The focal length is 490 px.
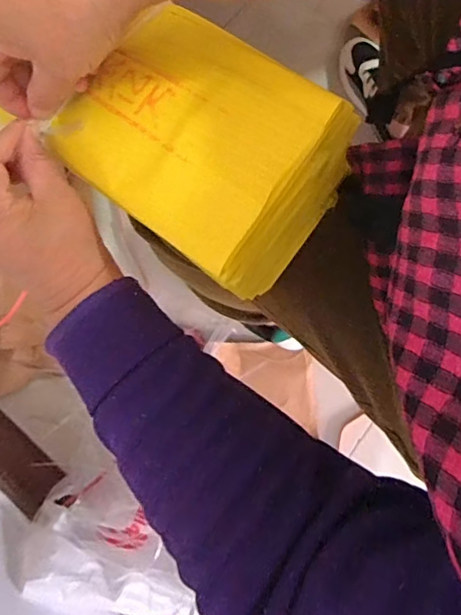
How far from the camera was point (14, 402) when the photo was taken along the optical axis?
86.4cm

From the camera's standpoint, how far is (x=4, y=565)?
668 millimetres

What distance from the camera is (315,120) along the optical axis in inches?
10.08

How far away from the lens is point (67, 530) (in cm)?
71.0

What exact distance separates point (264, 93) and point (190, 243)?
99 millimetres

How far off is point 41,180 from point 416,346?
0.748 ft

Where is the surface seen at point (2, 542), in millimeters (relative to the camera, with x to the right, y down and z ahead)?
(-247, 233, 685)

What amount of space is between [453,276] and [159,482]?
0.193 m

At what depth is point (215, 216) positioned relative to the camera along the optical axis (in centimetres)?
25.9

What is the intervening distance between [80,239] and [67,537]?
0.496m

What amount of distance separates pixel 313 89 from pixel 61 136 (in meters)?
0.167

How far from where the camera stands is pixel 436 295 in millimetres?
218

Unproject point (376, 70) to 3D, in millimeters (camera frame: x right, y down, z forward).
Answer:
(239, -387, 700)

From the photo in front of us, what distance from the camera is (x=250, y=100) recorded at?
26.7cm

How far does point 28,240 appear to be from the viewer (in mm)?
285

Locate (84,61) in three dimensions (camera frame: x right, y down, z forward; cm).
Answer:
(-8.1, -13.8, 25.1)

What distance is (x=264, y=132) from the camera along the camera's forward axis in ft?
0.863

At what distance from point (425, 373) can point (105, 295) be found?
0.599ft
